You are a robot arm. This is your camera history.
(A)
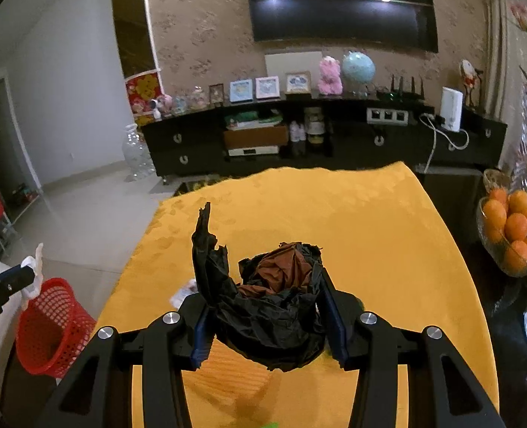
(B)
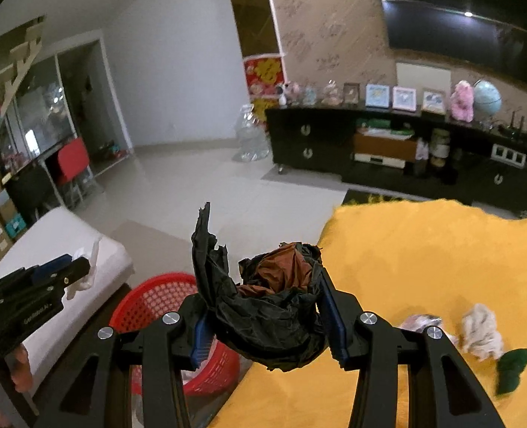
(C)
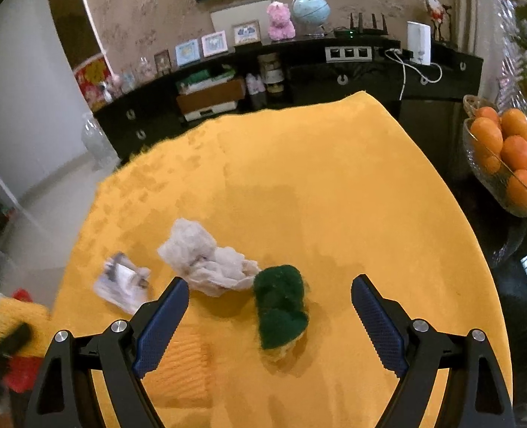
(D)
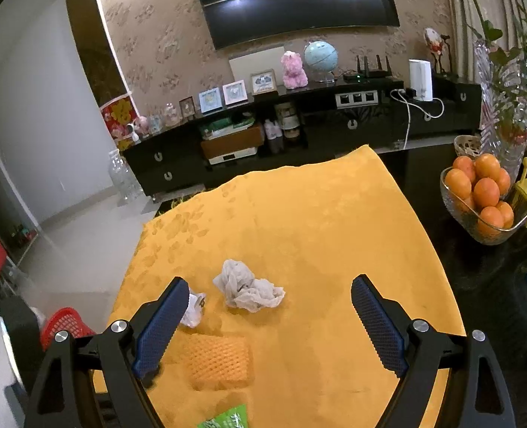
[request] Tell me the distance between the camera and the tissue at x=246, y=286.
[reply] about 27.4 centimeters
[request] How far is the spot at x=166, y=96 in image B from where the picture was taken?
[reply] about 216.4 centimeters
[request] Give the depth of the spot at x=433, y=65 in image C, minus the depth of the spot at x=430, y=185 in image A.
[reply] 35.7 centimeters
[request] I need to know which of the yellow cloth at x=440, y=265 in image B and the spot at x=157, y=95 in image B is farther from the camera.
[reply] the spot at x=157, y=95 in image B
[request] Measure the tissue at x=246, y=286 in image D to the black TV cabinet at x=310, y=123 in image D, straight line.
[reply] about 100.1 centimeters
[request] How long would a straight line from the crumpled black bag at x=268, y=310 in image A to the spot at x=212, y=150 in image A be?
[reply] about 126.4 centimeters
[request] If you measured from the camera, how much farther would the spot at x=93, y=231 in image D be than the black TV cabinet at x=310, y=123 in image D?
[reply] about 41.4 centimeters
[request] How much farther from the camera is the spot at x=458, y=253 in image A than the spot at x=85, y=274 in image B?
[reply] 8.1 centimeters
